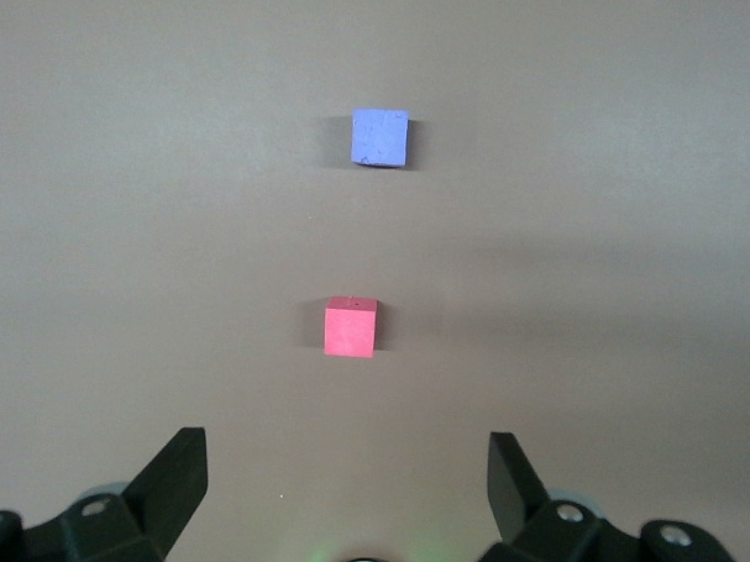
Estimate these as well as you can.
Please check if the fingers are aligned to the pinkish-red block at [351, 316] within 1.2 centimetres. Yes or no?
No

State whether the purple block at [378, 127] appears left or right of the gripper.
Right

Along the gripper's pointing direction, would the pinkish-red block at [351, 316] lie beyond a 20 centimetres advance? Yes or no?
Yes

